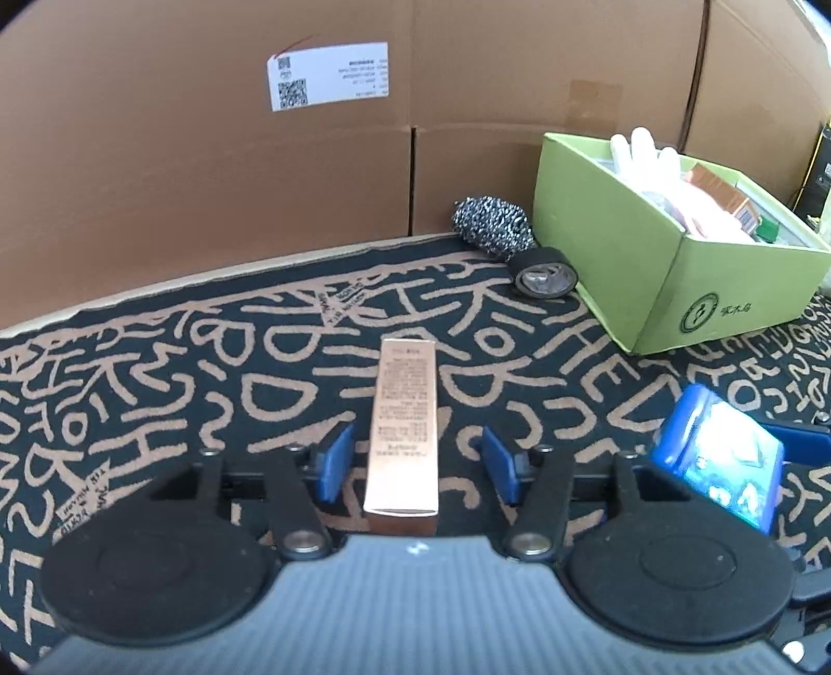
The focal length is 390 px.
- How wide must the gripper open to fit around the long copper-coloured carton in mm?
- 24mm
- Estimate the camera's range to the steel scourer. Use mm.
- 272mm
